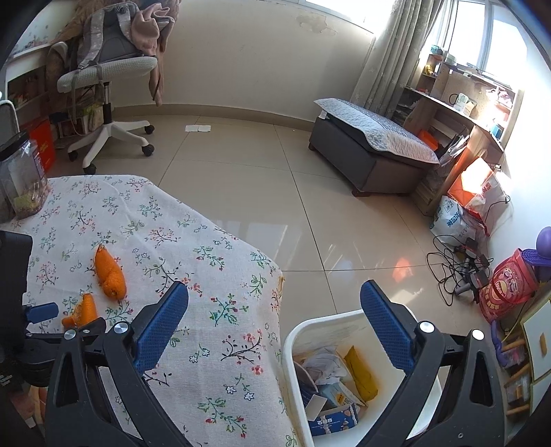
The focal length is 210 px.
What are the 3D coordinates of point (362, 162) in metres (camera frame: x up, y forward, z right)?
(0.298, 0.924, 0.415)

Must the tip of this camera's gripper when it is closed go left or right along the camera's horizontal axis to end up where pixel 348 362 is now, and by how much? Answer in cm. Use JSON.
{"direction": "right", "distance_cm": 15.0}

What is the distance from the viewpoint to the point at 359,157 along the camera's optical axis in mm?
941

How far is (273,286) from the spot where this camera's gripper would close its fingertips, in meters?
0.165

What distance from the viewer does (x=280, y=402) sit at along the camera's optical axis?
155mm

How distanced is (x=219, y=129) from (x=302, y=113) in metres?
0.702

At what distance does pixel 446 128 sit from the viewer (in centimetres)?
108.7

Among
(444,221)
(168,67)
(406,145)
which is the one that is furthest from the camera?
(168,67)

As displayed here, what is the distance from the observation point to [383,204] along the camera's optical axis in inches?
40.95

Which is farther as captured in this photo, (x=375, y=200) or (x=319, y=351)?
(x=375, y=200)

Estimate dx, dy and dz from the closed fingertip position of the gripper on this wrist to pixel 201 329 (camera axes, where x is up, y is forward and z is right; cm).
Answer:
(-7.2, 6.1, -7.7)

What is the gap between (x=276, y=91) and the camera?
1393 mm

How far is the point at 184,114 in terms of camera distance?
1382mm

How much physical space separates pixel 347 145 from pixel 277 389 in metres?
1.074

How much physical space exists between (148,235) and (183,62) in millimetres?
1532

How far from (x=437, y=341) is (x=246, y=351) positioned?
0.582ft

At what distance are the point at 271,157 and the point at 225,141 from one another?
11.70 inches

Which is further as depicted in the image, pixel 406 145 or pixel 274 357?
pixel 406 145

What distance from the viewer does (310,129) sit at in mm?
1623

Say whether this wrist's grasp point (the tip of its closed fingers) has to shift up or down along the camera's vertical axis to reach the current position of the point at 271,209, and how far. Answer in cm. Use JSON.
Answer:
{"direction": "up", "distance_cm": 9.3}

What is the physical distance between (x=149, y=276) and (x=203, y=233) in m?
0.111

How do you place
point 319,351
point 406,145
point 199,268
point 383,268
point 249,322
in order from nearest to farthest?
point 249,322, point 199,268, point 319,351, point 383,268, point 406,145

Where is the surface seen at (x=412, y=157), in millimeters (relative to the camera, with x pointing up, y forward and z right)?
(342, 873, 689)

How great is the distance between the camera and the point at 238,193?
819mm

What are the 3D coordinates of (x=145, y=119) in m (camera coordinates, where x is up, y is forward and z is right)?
(0.802, 1.238, -0.988)

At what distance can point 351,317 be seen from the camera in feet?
0.828
